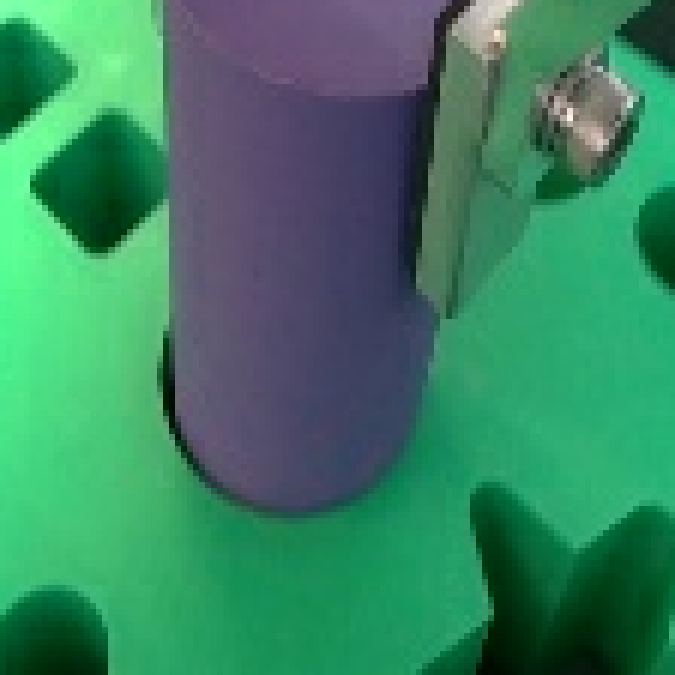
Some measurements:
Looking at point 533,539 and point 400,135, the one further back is point 533,539.
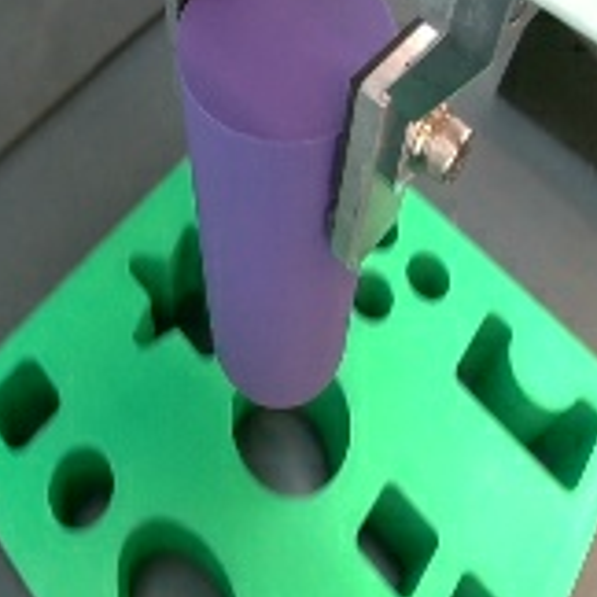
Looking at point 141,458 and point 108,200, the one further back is point 108,200.
